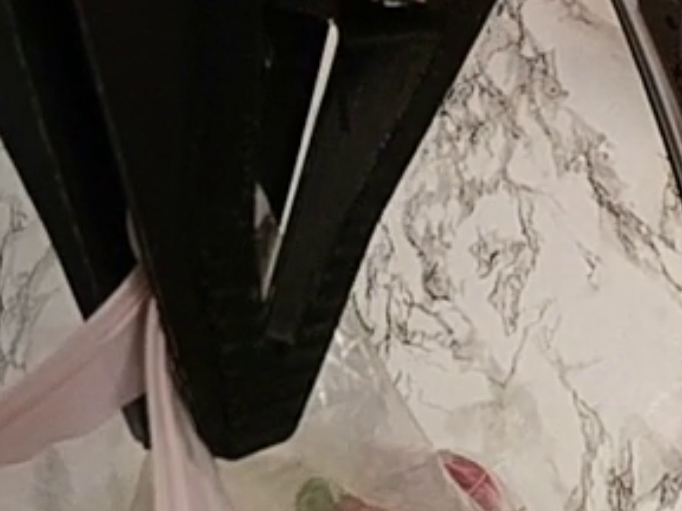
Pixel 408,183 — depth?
The camera is 52.6 cm from pixel 408,183.

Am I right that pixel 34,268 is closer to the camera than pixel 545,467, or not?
no

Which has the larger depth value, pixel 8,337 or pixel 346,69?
The farther one is pixel 8,337.

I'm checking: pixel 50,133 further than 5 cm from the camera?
yes

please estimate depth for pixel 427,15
Around 10.2 cm.

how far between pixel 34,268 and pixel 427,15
Somewhere around 52.4 cm.

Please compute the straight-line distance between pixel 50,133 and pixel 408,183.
Around 44.6 cm.

